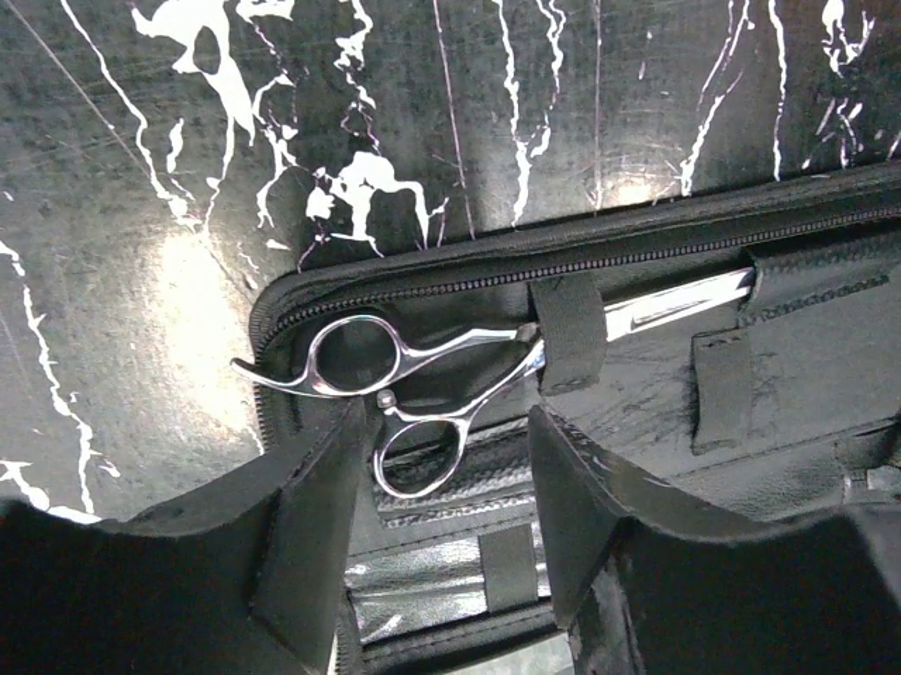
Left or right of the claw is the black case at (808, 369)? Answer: Right.
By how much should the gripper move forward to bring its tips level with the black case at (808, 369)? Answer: ~2.8 cm.
